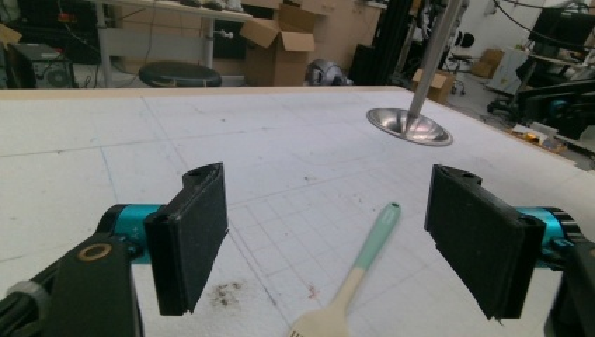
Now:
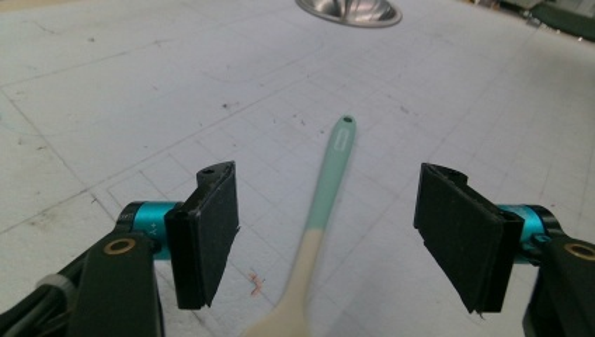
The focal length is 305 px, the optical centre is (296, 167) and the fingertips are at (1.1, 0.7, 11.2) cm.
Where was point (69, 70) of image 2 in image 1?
[208, 137]
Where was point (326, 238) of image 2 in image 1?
[366, 277]
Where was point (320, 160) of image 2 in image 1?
[370, 228]
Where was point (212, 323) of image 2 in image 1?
[281, 307]
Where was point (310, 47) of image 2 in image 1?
[373, 150]
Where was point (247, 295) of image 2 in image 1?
[306, 297]
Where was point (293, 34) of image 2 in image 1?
[362, 139]
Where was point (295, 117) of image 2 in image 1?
[355, 196]
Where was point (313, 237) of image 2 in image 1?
[357, 272]
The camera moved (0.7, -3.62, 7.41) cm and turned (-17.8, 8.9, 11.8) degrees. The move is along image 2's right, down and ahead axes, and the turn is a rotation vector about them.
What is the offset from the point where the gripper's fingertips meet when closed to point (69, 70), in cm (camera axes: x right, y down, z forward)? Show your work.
Match in image 1: (208, 137)
Lens distortion: small
Corrected for the turn = (208, 137) rotated by (17.8, -8.9, -11.8) degrees = (129, 58)
Disparity in x = 129 - 69 = 60 px
Pixels from centre = 129 - 296 = -167 px
Depth = (focal length * move right - pixels from centre * move ahead) / disparity = (305 * 0.7 - (-167) * 7.41) / 60 = (213.5 - (-1237.47)) / 60 = 1450.97 / 60 = 24.2 cm
Right of the camera: about -18.2 cm
Down from the camera: about -7.7 cm
Offset = (right, down, depth) - fingertips = (-18.2, -7.7, 24.2) - (1.1, 0.7, 11.2) = (-19.3, -8.4, 13.0) cm
Is that point where the fingertips would close? no
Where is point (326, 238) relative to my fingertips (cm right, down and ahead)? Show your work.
Match in image 1: (366, 277)
Lens distortion: small
Corrected for the turn = (366, 277) rotated by (17.8, -8.9, -11.8) degrees = (325, 166)
Disparity in y = 166 - 238 = -72 px
Pixels from centre = 166 - 167 = -1 px
Depth = (focal length * move down - pixels from centre * move ahead) / disparity = (305 * (-3.62) - (-1) * 7.41) / (-72) = (-1104.1 - (-7.41)) / (-72) = -1096.69 / (-72) = 15.2 cm
Right of the camera = (x - centre x) * depth / focal length = (326 - 296) * 15.2 / 305 = 1.5 cm
Down from the camera = (y - centre y) * depth / focal length = (238 - 167) * 15.2 / 305 = 3.5 cm
Offset = (right, down, depth) - fingertips = (1.5, 3.5, 15.2) - (1.1, 0.7, 11.2) = (0.4, 2.8, 4.0) cm
Is that point where the fingertips would close? no
